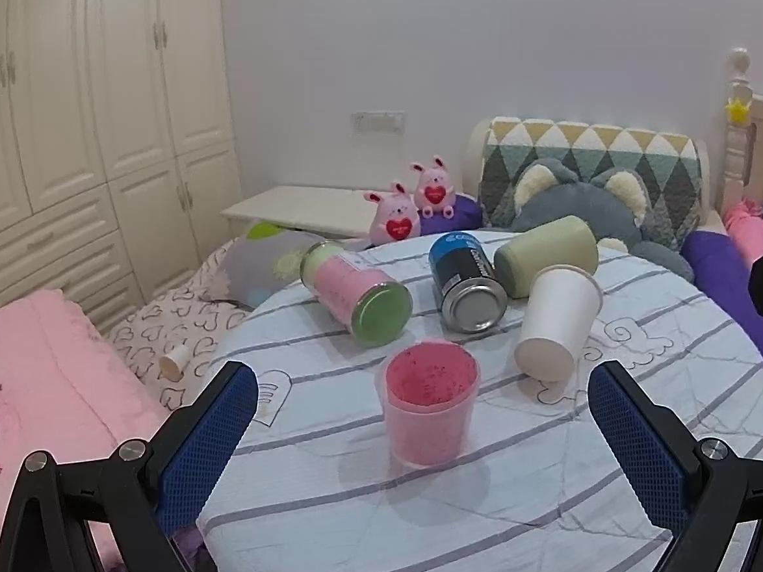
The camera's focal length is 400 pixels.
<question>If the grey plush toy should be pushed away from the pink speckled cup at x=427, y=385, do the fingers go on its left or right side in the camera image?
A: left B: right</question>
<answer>A</answer>
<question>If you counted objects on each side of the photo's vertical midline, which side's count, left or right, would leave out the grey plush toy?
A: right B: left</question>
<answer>B</answer>
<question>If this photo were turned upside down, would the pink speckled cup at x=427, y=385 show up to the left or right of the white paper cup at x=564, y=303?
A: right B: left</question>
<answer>A</answer>
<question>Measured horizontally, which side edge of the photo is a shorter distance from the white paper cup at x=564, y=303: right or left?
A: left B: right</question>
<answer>B</answer>
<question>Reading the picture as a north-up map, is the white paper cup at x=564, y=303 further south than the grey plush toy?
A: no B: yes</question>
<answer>B</answer>
